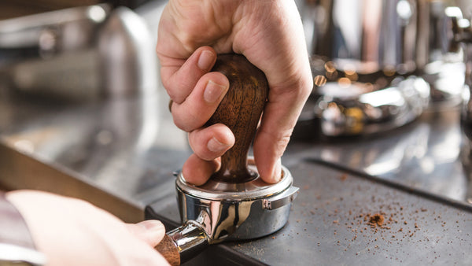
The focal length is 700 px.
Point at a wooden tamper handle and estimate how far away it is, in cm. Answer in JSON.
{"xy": [238, 114], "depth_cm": 41.4}
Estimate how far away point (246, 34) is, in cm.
41.7
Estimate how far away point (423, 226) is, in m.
0.455
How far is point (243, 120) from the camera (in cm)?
41.8
